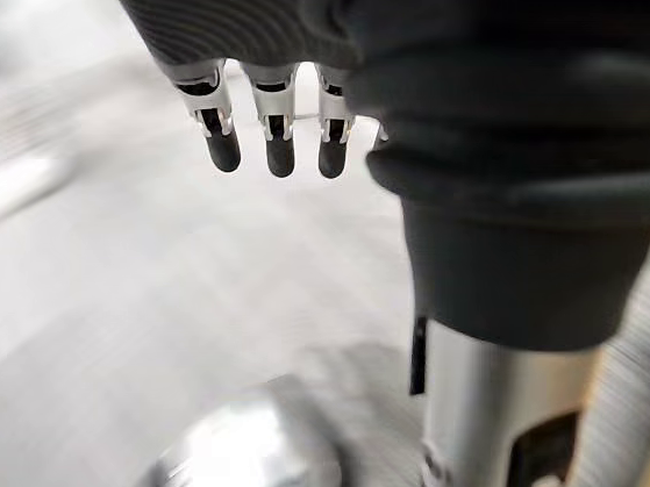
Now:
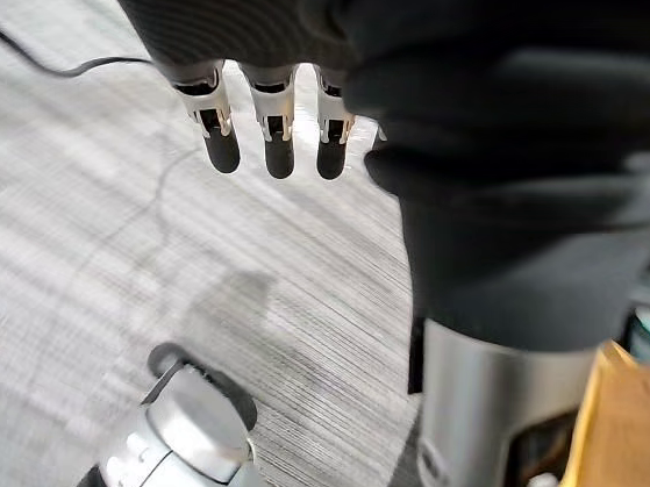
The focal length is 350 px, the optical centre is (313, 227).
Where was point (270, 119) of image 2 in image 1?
on the gripper
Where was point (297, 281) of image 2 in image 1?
[394, 324]
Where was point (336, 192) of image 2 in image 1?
hidden
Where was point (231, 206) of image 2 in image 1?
[328, 248]
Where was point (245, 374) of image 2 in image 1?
[341, 421]
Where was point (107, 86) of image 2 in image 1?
hidden
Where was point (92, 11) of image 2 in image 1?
hidden
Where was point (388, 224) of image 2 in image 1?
hidden
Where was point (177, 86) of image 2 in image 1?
on the gripper
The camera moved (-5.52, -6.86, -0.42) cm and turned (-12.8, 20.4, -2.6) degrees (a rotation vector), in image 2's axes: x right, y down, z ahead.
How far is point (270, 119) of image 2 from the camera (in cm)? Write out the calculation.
Same point in image 1: it moves with the camera, so can't triangulate
Depth ≈ 15.7 cm
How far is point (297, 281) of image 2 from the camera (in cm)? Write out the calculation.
Same point in image 1: (394, 324)
Lens distortion: small
With the camera's turn undone = (394, 324) rotated by (12.8, -20.4, 2.6) degrees = (264, 242)
Disparity in y = 242 - 281 = -39 px
Pixels from centre = 242 - 227 = 15 px
Depth = (focal length · move down - pixels from centre · move ahead) / disparity = (350 · (-6.86) - 15 · (-0.42)) / (-39) = (-2401 - (-6.3)) / (-39) = -2394.7 / (-39) = 61.4 cm
